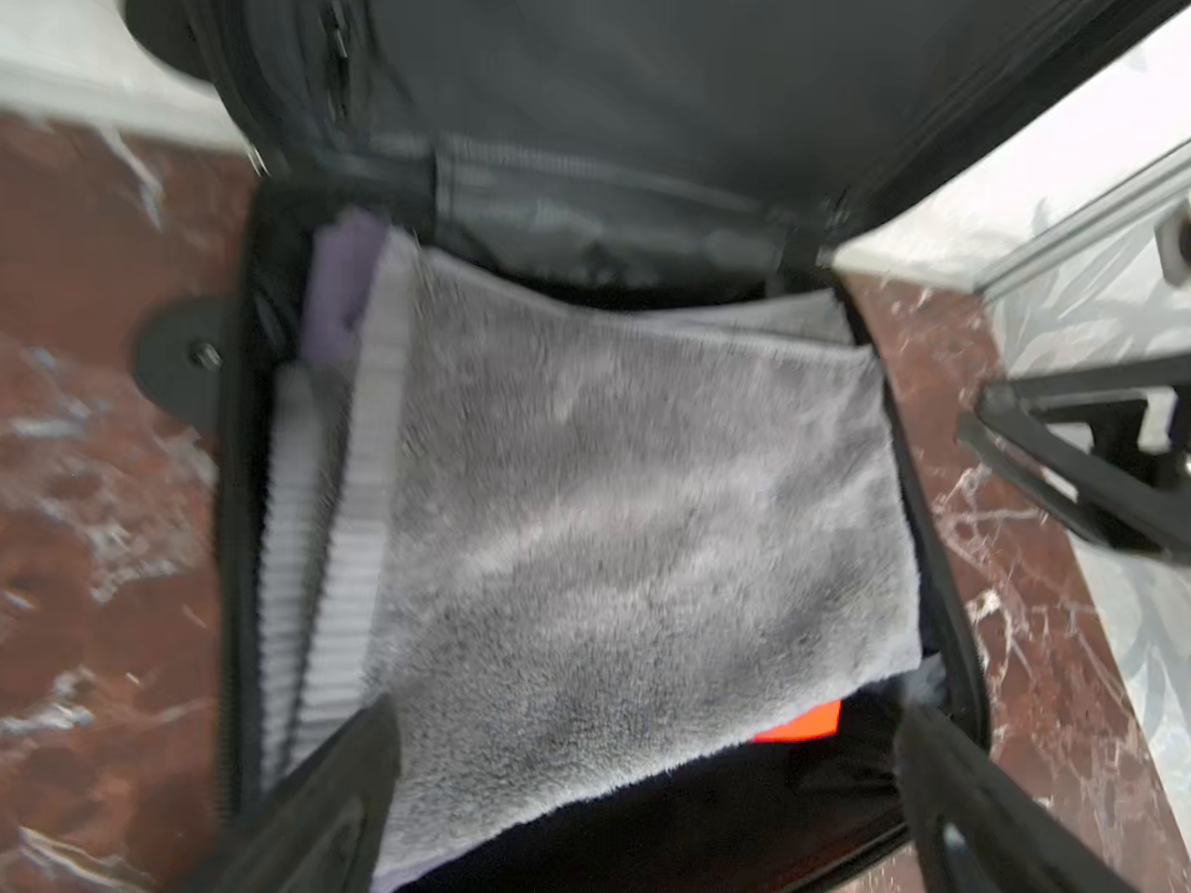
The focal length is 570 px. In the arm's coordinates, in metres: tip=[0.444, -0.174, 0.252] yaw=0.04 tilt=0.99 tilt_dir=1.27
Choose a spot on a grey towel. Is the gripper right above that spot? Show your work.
Grey towel: at (624, 571)
Spot straight below the gripper: (474, 725)
Error right in the image ≈ 0.060 m
Error up in the image ≈ 0.055 m
Image right, in the arm's axes = (cos(yaw), sin(yaw)) = (cos(0.04), sin(0.04)) = (0.999, 0.040)
Image up, in the arm's axes = (-sin(yaw), cos(yaw)) = (-0.040, 0.999)
Move = error right · image right + error up · image up = 0.060 · (0.999, 0.040) + 0.055 · (-0.040, 0.999) = (0.058, 0.057) m
New position = tip + move = (0.444, -0.174) + (0.058, 0.057) = (0.502, -0.117) m
Length of the move = √(0.058² + 0.057²) = 0.081 m
Lined up (within 0.02 m)? 0.081 ≥ 0.02, so no
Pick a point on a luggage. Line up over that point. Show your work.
Luggage: at (635, 109)
Spot straight below the gripper: (474, 725)
Error right in the image ≈ 0.039 m
Error up in the image ≈ 0.258 m
Image right, in the arm's axes = (cos(yaw), sin(yaw)) = (cos(0.04), sin(0.04)) = (0.999, 0.040)
Image up, in the arm's axes = (-sin(yaw), cos(yaw)) = (-0.040, 0.999)
Move = error right · image right + error up · image up = 0.039 · (0.999, 0.040) + 0.258 · (-0.040, 0.999) = (0.029, 0.259) m
New position = tip + move = (0.444, -0.174) + (0.029, 0.259) = (0.473, 0.085) m
Length of the move = √(0.029² + 0.259²) = 0.261 m
Lined up before the move (within 0.02 m)? 0.261 ≥ 0.02, so no
